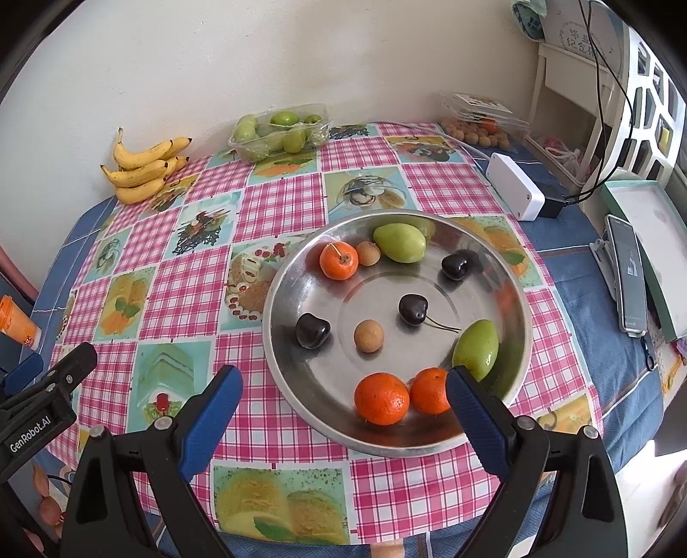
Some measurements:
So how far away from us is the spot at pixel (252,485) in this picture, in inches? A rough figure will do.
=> 6 in
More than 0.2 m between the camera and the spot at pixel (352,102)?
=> yes
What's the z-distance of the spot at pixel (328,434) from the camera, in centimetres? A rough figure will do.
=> 16 cm
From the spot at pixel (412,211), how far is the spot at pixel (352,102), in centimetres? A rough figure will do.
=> 35 cm
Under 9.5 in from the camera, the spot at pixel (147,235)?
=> no
